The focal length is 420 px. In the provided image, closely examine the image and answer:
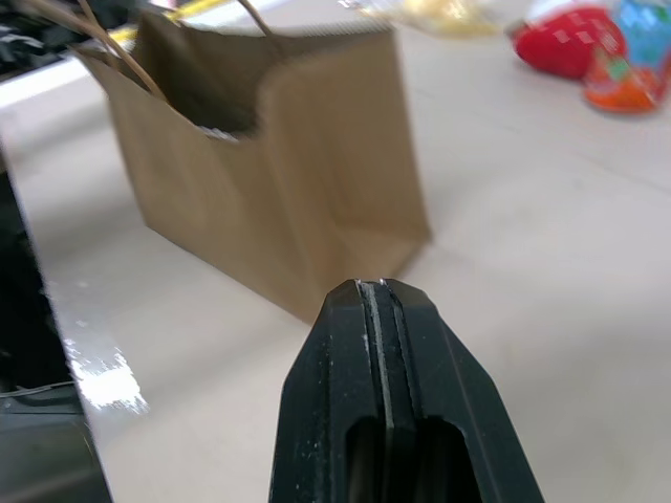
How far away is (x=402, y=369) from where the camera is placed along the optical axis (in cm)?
6.3

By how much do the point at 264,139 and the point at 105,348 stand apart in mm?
182

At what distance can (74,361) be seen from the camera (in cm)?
25.1

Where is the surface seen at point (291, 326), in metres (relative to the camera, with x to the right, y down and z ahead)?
(-0.025, 0.043, 0.243)

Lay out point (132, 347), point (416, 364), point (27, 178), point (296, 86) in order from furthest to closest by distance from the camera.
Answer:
point (27, 178) > point (132, 347) > point (296, 86) > point (416, 364)

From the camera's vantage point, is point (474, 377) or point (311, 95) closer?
point (474, 377)

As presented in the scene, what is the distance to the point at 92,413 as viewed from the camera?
225 millimetres

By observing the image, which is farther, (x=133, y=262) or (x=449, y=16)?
(x=449, y=16)

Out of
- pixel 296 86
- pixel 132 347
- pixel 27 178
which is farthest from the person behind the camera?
pixel 27 178

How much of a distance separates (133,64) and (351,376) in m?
0.243

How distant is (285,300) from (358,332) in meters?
0.179

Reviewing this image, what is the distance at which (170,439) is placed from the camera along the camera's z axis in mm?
208

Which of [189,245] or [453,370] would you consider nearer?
[453,370]

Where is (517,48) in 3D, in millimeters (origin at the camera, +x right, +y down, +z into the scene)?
(185, -209, 422)

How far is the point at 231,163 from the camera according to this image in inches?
7.02

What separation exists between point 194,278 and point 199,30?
6.14 inches

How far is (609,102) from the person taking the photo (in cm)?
33.9

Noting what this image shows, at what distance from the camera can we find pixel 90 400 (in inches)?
9.07

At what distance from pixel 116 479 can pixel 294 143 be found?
180 millimetres

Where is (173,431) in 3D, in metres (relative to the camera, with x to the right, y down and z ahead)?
(-0.083, 0.091, 0.211)

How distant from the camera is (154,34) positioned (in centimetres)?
24.3

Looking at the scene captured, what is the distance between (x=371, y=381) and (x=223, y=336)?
20.1 cm

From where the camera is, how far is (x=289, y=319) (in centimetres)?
24.7
